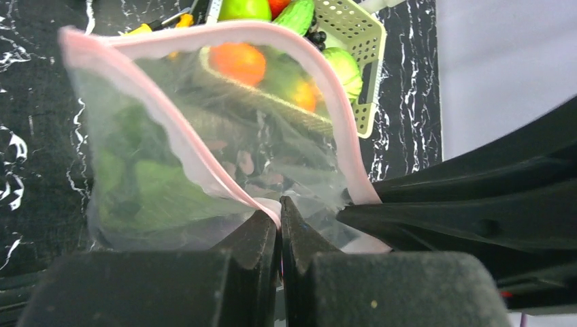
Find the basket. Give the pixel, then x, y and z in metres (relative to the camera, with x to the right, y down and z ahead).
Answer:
[371, 41], at (0.158, -0.223, 0.522)

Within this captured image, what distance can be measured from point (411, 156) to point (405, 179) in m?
0.578

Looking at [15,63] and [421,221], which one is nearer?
[421,221]

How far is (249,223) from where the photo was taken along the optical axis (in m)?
0.103

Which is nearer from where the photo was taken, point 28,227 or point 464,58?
point 28,227

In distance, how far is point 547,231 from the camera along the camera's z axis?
0.332 feet

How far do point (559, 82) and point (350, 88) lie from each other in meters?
0.487

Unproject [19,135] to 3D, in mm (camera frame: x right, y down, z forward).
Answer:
(-282, -33, 310)

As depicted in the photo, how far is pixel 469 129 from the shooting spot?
0.752 metres

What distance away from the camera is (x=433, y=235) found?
14.6 centimetres

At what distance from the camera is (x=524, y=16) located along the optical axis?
644mm

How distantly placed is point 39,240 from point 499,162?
416 mm

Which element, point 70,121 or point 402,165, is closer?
point 70,121

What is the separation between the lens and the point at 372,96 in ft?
1.616

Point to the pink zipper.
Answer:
(169, 129)

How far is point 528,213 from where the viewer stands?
0.356 feet

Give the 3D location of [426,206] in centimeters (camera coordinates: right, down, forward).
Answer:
(6.9, 1.9, 14.1)

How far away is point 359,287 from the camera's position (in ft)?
0.101

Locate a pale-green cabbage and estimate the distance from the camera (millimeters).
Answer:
(345, 67), 455 millimeters

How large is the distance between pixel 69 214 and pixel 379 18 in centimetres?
66.0
